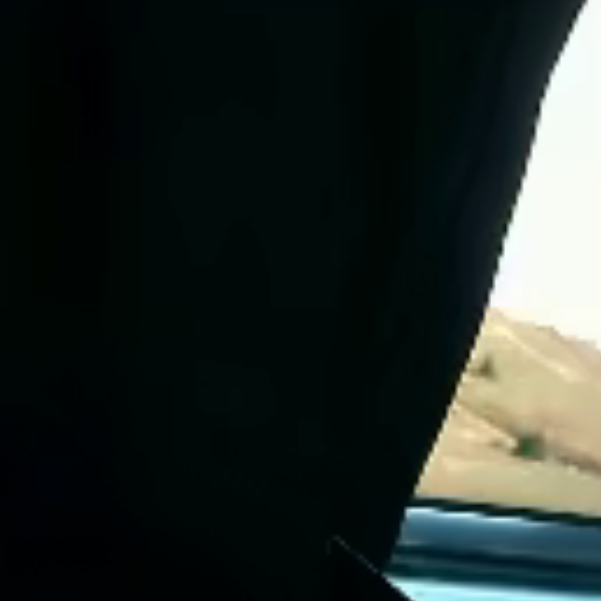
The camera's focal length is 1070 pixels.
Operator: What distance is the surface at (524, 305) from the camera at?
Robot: about 344 millimeters
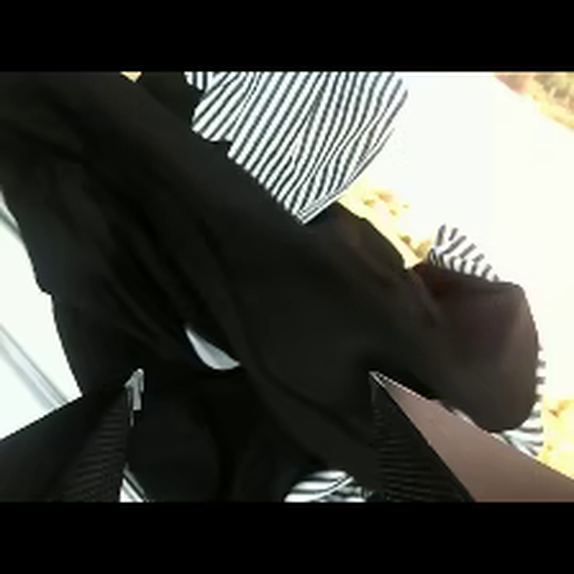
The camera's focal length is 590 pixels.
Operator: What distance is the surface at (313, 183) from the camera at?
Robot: about 474 millimeters
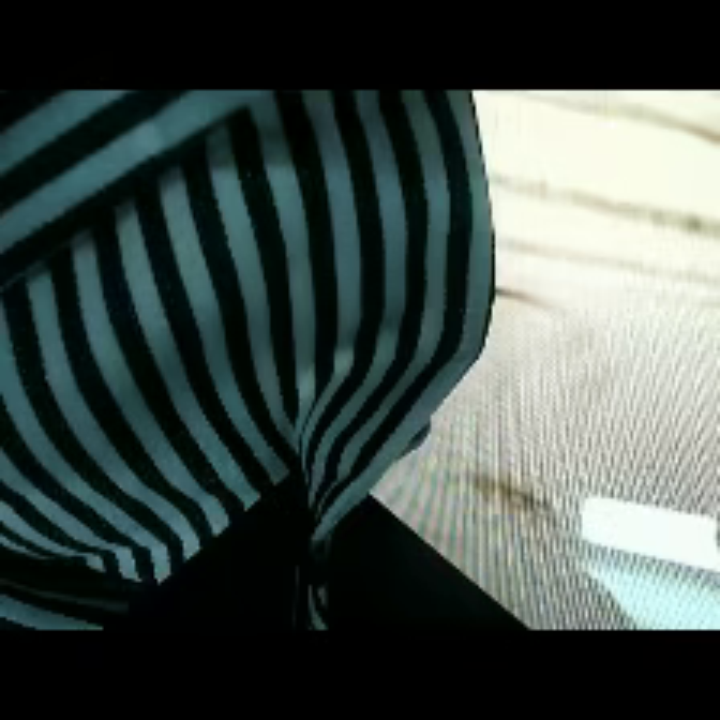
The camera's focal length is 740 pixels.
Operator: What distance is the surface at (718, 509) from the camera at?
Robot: about 141 millimeters
